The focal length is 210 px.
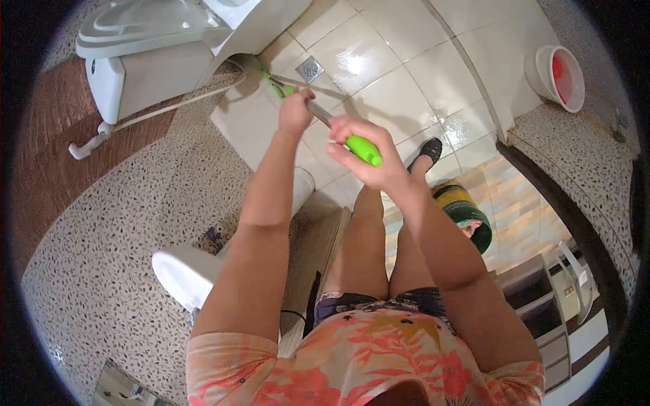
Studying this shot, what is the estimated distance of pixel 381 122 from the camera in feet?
2.788

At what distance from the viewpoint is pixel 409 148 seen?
862 mm

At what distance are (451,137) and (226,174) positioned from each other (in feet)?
3.770

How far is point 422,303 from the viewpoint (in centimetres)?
14.8

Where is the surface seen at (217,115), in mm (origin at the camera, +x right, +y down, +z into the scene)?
(-662, -533, 1020)

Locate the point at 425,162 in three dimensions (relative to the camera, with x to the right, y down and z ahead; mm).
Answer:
(435, -197, 856)

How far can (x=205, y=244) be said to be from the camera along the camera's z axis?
78.0 centimetres

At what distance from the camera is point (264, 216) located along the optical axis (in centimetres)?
29.8

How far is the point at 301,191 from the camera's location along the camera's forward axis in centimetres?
104.3

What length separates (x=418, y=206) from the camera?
0.252 metres

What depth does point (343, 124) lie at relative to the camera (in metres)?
0.268

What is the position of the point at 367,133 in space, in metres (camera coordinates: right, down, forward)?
(0.047, -0.090, 0.245)

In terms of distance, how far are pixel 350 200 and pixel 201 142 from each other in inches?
35.09

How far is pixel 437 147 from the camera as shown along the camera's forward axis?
834 millimetres
